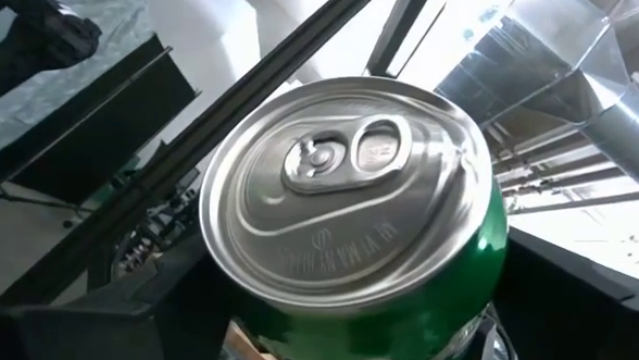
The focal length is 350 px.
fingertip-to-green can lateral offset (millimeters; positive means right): -6
